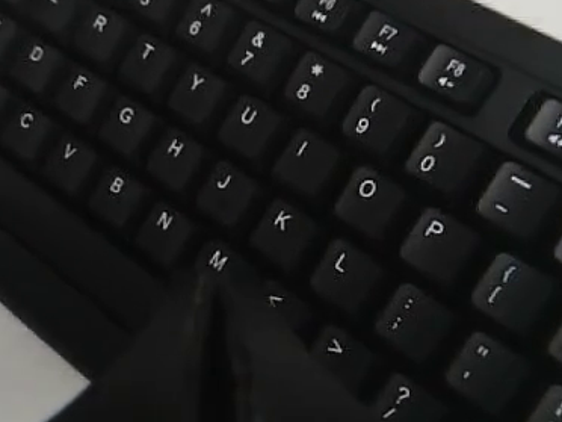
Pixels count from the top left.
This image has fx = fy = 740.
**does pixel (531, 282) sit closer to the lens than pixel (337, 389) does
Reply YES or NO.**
NO

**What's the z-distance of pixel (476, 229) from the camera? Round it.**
It's roughly 19 cm from the lens.

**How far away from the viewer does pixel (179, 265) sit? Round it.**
Roughly 21 cm from the viewpoint.

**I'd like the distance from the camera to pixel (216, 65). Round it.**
It's 21 cm away.

